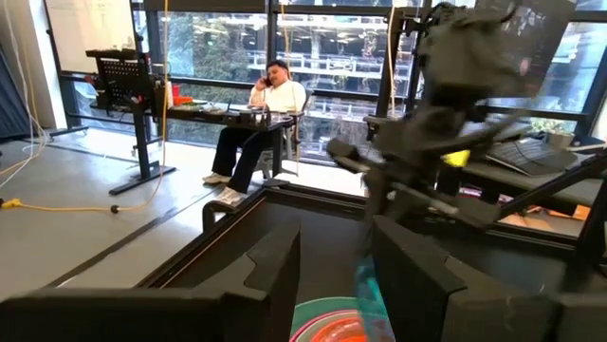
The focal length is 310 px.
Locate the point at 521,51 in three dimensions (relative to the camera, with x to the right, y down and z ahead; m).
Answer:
(0.715, -0.406, 1.010)

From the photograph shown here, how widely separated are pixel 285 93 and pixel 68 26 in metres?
3.111

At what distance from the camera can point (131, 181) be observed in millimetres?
2877

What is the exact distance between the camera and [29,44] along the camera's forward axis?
12.237 ft

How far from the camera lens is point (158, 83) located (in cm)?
224.1

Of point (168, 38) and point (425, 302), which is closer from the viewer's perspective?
point (425, 302)

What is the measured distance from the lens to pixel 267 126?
218.2 centimetres

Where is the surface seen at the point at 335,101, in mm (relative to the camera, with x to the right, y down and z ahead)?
(323, -811, 3431)

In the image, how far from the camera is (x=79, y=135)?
414.8 centimetres

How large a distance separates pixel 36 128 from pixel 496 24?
531.5 cm

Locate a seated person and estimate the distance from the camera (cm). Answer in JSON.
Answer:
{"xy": [281, 97], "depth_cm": 260.7}

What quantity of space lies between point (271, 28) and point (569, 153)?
2947mm

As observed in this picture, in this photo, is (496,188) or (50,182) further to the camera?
(50,182)

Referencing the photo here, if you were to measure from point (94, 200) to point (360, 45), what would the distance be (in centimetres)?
287.8

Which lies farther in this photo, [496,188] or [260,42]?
[260,42]

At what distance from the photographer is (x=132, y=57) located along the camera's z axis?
2.125 meters

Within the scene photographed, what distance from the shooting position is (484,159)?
40.05 inches

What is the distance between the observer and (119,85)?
2.232 metres
